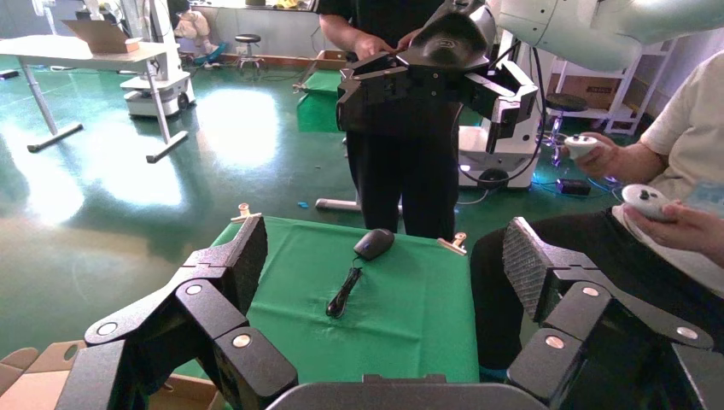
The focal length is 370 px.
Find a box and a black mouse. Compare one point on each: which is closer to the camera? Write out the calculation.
Box: pixel (33, 373), depth ≈ 61.0 cm
Black mouse: pixel (373, 245), depth ≈ 80.2 cm
Depths: 61.0 < 80.2
Answer: box
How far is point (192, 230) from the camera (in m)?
2.133
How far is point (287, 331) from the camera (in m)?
0.646
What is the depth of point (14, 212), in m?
2.188
